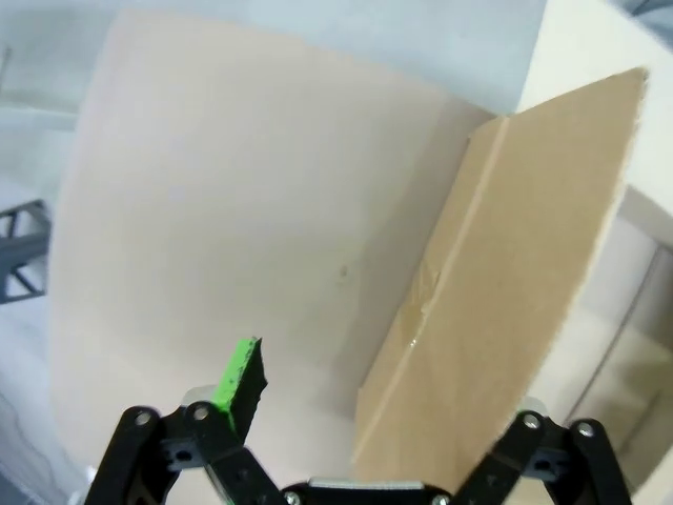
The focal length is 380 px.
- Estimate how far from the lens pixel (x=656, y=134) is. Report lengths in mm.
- 180 mm
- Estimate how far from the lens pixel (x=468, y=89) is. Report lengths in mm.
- 285 mm
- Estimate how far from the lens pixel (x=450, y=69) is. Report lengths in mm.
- 289 mm
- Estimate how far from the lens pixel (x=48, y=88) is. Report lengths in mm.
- 1139 mm
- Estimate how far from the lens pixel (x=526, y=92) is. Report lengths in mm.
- 189 mm
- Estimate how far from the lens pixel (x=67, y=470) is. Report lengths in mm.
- 1532 mm
